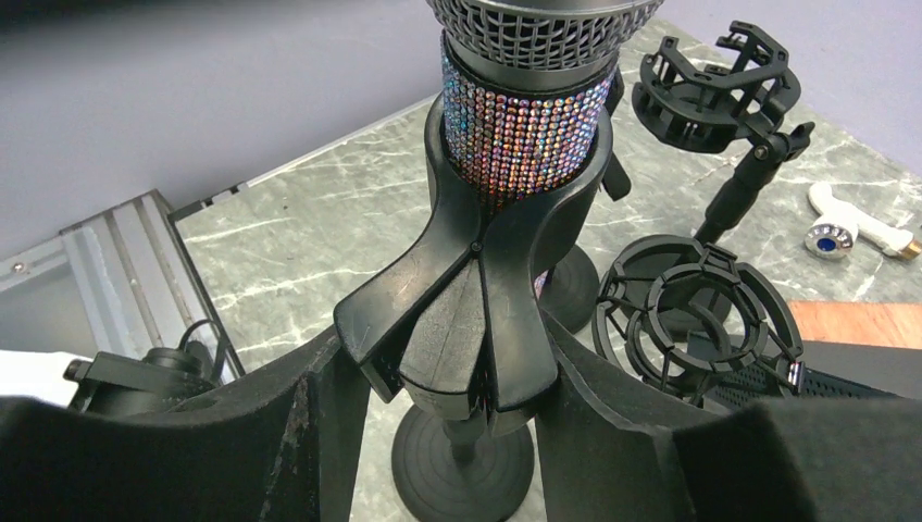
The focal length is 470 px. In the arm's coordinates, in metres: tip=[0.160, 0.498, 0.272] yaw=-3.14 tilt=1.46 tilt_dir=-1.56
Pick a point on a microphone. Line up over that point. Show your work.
Microphone: pixel (530, 51)
Spot straight below the gripper: (451, 318)
Offset right in the image ≈ 0.017 m
Offset up in the image ≈ 0.003 m
Image right, in the arm's axes = (cos(yaw), sin(yaw)) = (cos(-3.14), sin(-3.14)) = (-1.000, -0.002)
Image up, in the arm's axes = (-sin(yaw), cos(yaw)) = (0.002, -1.000)
Move = offset right × image right + offset up × image up = 0.017 × (-1.000, -0.002) + 0.003 × (0.002, -1.000) = (-0.017, -0.003) m
Goal = tip + move = (0.160, 0.498) + (-0.017, -0.003) = (0.143, 0.495) m
Distance to move = √((-0.017)² + (-0.003)²) = 0.017 m
Lined up before the move (within 0.02 m)? 0.017 < 0.02, so yes
